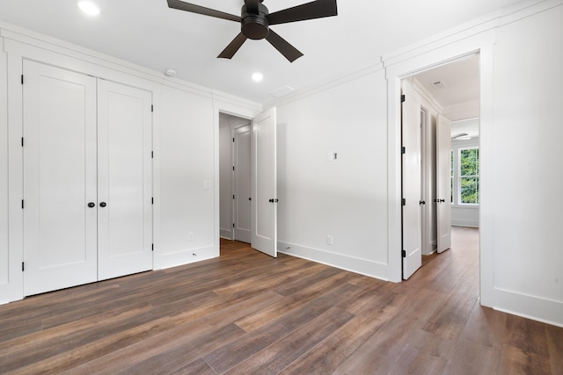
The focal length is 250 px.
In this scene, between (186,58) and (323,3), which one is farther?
(186,58)

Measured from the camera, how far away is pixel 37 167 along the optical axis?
8.34 feet

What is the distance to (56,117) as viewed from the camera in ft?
8.70

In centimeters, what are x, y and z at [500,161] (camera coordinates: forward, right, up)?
(220, 196, 24)

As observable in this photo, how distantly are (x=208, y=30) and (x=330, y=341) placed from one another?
2.94 m

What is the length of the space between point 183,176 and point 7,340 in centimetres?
230

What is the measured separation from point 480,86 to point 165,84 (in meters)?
3.70

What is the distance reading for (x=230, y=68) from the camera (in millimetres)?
3238

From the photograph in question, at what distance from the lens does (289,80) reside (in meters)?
3.63

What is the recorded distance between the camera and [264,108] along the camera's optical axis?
4.62m

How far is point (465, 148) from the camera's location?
7.77 meters

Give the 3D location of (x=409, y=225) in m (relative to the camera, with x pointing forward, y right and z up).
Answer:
(2.98, 1.55, -0.46)

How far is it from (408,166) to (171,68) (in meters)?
3.25

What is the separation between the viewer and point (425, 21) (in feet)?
7.61

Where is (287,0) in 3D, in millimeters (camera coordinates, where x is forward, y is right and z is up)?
(2041, 47, 1553)

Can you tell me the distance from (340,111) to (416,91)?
1.13 meters

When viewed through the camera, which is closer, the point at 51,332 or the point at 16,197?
the point at 51,332

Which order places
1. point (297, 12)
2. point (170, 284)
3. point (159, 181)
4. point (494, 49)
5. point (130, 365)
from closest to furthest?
point (130, 365), point (297, 12), point (494, 49), point (170, 284), point (159, 181)

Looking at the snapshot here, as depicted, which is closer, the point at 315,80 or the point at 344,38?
the point at 344,38

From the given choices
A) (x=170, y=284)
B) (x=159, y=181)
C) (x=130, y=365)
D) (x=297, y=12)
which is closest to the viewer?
(x=130, y=365)

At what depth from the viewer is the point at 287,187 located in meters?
4.15

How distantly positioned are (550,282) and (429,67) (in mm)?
2224

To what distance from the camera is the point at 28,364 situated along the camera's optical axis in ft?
4.99
